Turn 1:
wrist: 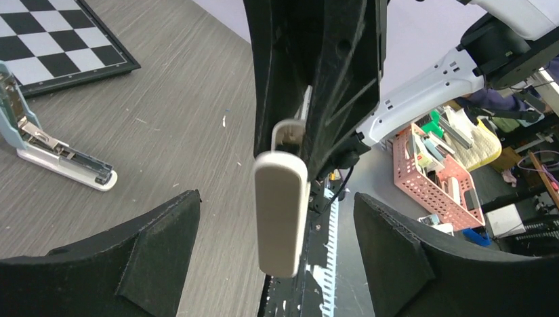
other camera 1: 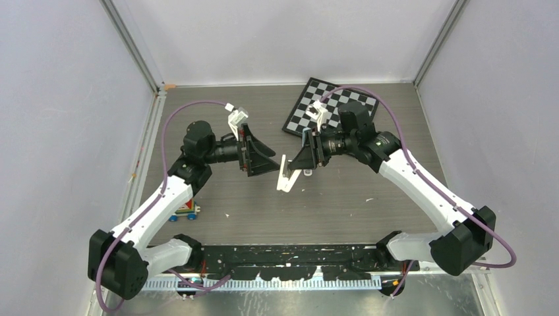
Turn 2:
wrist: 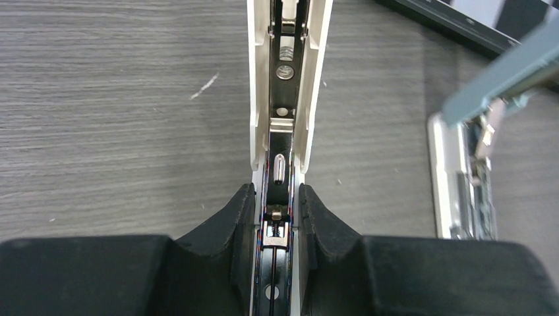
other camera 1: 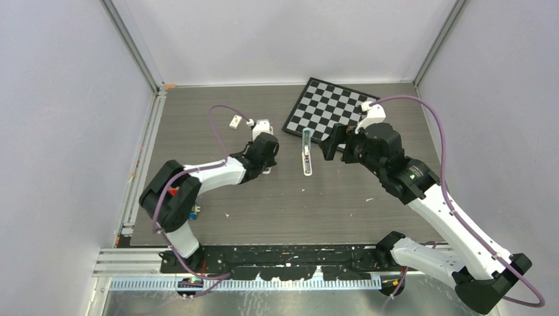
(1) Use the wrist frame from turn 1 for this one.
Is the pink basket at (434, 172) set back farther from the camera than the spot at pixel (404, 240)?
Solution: yep
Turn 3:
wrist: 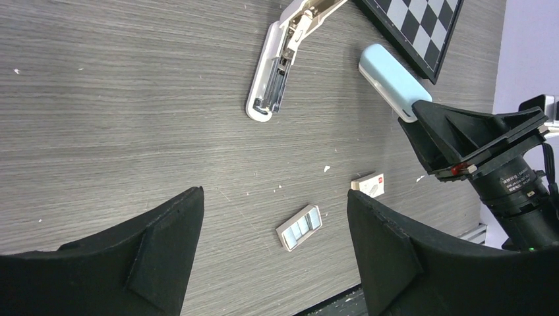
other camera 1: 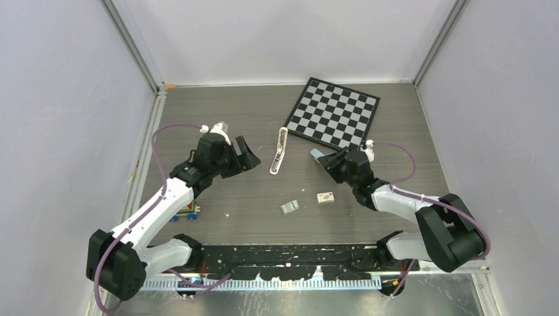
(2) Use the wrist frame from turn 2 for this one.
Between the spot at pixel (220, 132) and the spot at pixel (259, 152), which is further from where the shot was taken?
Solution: From the camera's viewpoint, the farther of the spot at pixel (259, 152) and the spot at pixel (220, 132) is the spot at pixel (220, 132).
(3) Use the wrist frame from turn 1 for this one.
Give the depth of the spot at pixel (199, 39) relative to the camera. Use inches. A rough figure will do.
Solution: The spot at pixel (199, 39) is at a depth of 24 inches.
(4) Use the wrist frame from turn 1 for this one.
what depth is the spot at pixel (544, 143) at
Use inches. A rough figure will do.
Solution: The spot at pixel (544, 143) lies at roughly 145 inches from the camera.
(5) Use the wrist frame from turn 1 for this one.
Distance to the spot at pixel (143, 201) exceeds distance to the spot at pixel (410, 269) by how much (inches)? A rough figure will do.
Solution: The distance from the camera to the spot at pixel (143, 201) minus the distance to the spot at pixel (410, 269) comes out to 12 inches.
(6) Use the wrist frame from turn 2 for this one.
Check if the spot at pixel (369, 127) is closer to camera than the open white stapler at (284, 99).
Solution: nope
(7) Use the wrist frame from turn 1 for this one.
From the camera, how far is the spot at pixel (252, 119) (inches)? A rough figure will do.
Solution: The spot at pixel (252, 119) has a depth from the camera of 23 inches.
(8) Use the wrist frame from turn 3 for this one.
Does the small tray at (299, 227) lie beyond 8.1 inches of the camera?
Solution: yep
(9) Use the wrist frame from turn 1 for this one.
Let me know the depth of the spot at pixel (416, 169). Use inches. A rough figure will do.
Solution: As far as I can tell, the spot at pixel (416, 169) is 29 inches from the camera.
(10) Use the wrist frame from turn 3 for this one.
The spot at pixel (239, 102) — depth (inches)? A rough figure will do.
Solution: The camera sees the spot at pixel (239, 102) at a depth of 11 inches.
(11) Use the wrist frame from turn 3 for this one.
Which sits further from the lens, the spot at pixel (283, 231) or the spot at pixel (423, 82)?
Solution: Ranking the spot at pixel (423, 82) and the spot at pixel (283, 231) by depth, the farther comes out as the spot at pixel (423, 82).
